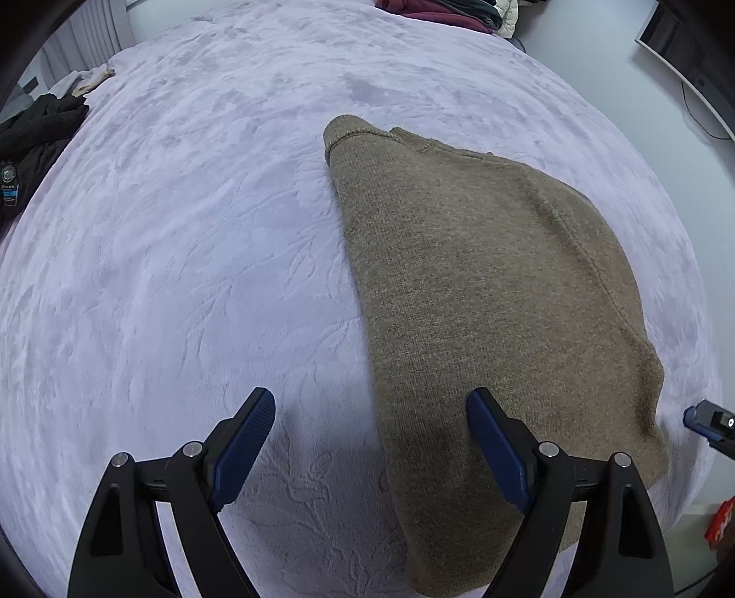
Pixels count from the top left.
1. Camera-to-tan knitted sweater near (483, 285) range? [cm] Roughly is fine.
14 centimeters
2. Is the pale lilac bedspread near (183, 253) at less than 30 centimeters from the camera?
yes
3. Give me the depth of point (359, 152). [cm] Roughly is fine.
17 centimeters
4. the depth at point (134, 376)? [cm] Roughly is fine.
13 centimeters
5. Can you tell how far point (326, 500) is from the camera? [cm] Roughly is fine.
12 centimeters
